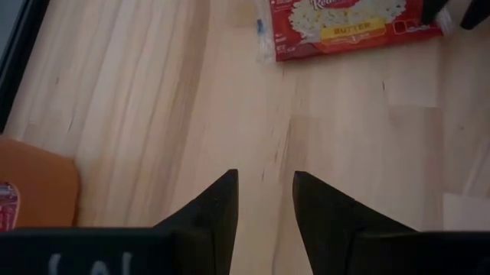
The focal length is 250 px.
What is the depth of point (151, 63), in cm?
31.9
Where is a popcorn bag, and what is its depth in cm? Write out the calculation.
Location: (308, 27)
Edge pixels: (258, 30), (450, 30)
Span in pixels = 450 - 258 = 192 px
True span ≈ 20.3 cm
Depth = focal length · true span / span in pixels = 250 · 20.3 / 192 = 26.4 cm
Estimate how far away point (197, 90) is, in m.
0.298
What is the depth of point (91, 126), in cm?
31.4
